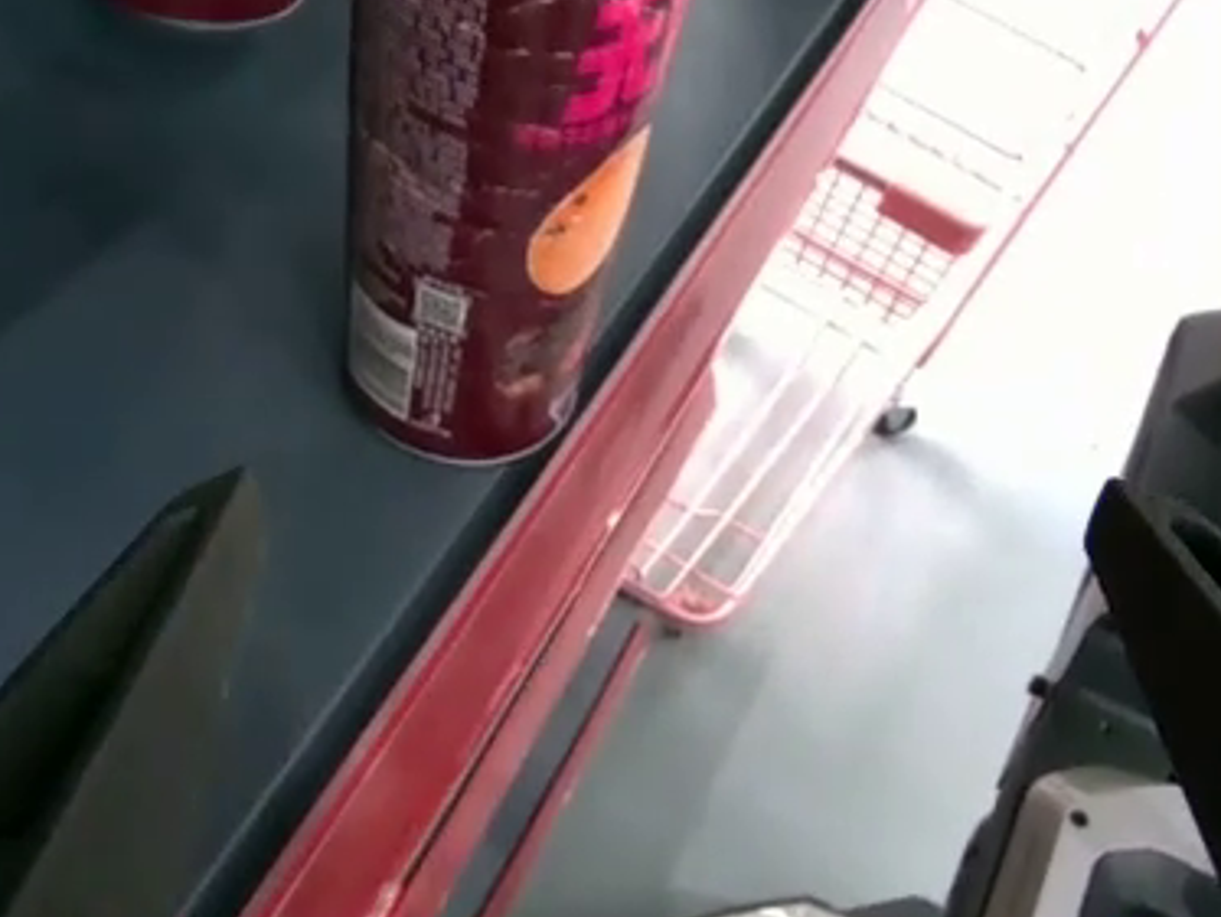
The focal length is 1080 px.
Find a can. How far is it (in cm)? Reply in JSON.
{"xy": [514, 47], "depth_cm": 20.3}
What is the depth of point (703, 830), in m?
1.245
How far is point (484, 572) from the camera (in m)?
0.274
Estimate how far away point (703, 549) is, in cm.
140.6
